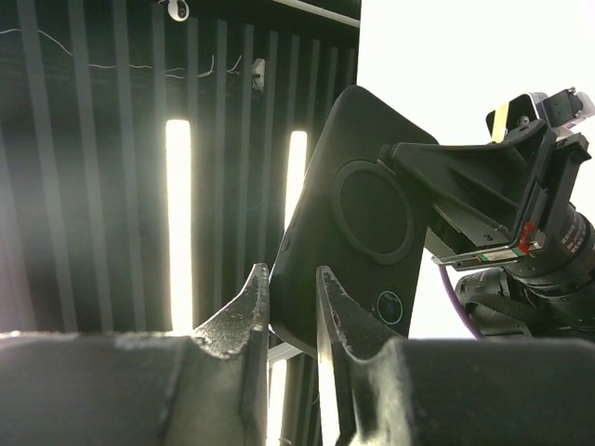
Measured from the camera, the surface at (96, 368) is 0.1 ft away.
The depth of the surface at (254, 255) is 7.8 ft.
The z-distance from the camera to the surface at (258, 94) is 7.0 ft.
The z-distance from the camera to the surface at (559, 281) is 0.8 ft.
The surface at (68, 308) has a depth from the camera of 5.5 ft.
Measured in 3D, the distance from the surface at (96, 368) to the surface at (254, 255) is 7.7 ft.
